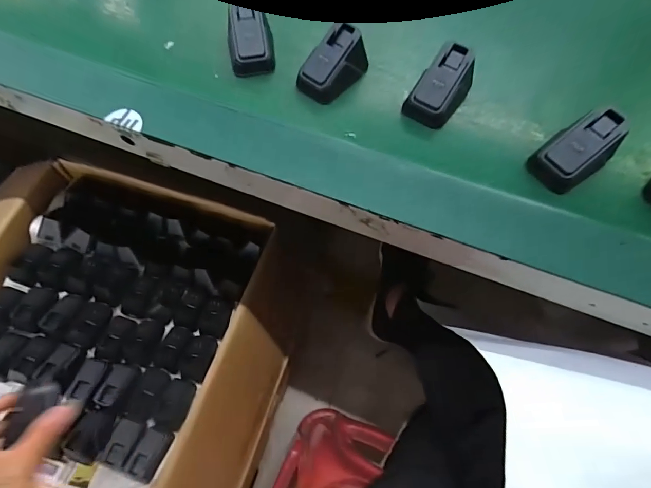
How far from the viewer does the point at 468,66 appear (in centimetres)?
34.2

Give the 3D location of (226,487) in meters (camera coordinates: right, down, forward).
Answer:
(-0.165, 0.402, 0.624)

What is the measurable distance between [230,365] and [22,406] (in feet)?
0.873

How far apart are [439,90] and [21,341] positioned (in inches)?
25.94

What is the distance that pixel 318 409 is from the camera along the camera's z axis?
921 millimetres

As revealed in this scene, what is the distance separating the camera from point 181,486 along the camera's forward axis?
0.520m

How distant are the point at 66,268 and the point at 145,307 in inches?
5.53

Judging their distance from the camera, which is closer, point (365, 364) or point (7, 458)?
point (7, 458)

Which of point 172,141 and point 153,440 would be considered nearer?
point 172,141

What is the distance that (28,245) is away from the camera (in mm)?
608

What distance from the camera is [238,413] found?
631 millimetres

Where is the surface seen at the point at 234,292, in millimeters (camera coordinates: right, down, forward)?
(-154, 81, 633)

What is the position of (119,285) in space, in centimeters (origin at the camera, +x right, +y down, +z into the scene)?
(-32.8, 6.6, 59.1)

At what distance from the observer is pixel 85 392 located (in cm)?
53.2

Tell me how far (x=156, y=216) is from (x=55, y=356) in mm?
255

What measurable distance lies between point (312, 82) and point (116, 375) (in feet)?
1.630

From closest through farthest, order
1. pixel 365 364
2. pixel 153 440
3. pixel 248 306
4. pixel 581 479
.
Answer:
1. pixel 581 479
2. pixel 153 440
3. pixel 248 306
4. pixel 365 364

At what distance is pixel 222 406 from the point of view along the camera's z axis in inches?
22.96

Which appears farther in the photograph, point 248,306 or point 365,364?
point 365,364

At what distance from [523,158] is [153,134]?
0.335m

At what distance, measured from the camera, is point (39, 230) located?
583 millimetres

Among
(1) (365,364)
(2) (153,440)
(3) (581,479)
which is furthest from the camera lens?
(1) (365,364)

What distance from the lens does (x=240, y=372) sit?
607mm
